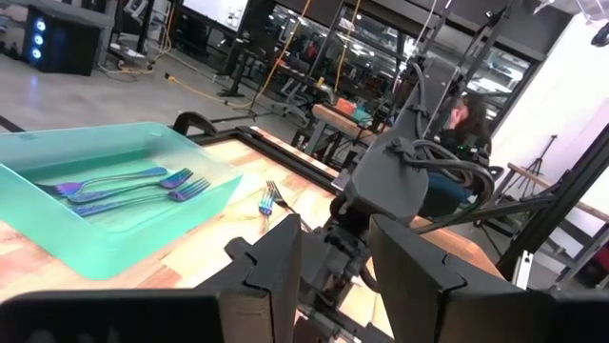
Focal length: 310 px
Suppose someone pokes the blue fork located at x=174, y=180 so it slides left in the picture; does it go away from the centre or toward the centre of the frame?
Away from the centre

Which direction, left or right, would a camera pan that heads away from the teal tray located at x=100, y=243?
Right

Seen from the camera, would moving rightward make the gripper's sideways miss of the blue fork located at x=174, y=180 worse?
Yes

